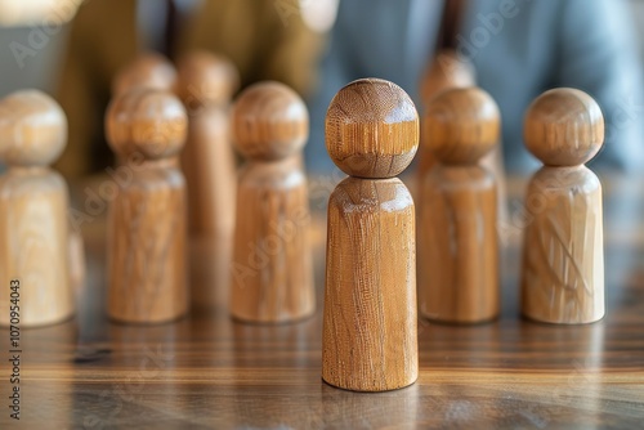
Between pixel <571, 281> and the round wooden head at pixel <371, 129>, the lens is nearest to the round wooden head at pixel <371, 129>.
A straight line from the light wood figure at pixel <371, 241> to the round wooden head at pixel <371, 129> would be 1.0 in long.
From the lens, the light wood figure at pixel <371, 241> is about 11.0 in away.
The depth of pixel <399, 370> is 11.2 in.
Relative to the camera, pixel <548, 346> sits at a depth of 12.3 in.
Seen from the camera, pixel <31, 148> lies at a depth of 12.8 in.
